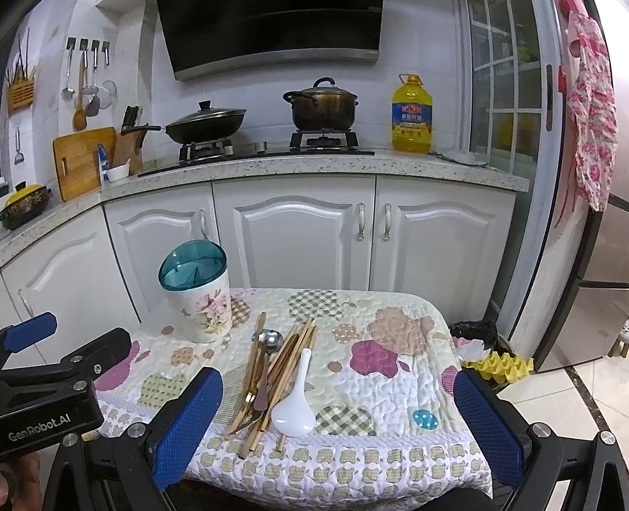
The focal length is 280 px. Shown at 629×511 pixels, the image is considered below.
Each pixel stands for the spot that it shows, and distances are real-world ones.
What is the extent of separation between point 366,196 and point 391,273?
25.2 cm

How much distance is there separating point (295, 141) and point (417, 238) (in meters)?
0.554

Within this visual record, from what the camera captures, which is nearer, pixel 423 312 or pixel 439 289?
pixel 423 312

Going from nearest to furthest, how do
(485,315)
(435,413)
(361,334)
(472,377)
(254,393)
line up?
1. (472,377)
2. (435,413)
3. (254,393)
4. (361,334)
5. (485,315)

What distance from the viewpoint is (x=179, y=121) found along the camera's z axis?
0.832 m

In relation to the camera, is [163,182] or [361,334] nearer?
[361,334]

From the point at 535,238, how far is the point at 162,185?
1.102 meters

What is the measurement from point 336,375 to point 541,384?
109.6 cm

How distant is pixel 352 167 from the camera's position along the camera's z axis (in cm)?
66.9

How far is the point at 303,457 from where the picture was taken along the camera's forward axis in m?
0.246

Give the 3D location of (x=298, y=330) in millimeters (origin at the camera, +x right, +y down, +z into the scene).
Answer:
(-28, 128, 461)

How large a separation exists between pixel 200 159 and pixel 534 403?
62.19 inches

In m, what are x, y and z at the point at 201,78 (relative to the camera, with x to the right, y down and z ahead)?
(-0.552, -0.875, 1.065)

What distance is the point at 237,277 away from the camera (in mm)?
852

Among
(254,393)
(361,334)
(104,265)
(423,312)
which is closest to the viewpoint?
(254,393)

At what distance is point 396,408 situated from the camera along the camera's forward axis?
0.304 metres

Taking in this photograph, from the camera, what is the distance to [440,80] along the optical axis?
3.302 ft

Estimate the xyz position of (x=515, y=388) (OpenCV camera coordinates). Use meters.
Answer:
(0.821, 0.519, 0.810)

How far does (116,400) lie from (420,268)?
2.718ft

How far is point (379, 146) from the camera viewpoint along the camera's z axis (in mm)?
1172

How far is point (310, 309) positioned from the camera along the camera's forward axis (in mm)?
515

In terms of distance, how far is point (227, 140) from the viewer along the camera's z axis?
96.5 cm

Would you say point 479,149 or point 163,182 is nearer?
point 163,182
